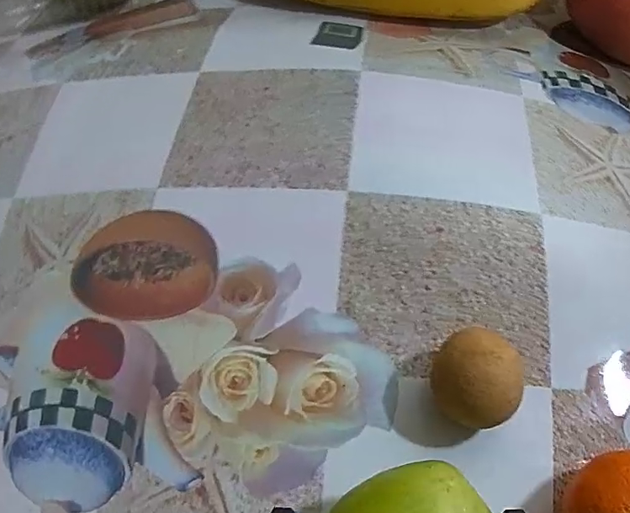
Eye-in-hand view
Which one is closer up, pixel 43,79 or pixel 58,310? pixel 58,310
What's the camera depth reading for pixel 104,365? roughly 0.150 m
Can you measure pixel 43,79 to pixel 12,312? roughly 0.124 m
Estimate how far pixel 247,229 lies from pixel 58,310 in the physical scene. roughly 0.070 m
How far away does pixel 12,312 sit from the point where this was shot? roughly 0.161 m
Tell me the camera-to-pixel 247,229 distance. roughly 0.170 m
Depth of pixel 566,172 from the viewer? roughly 0.180 m
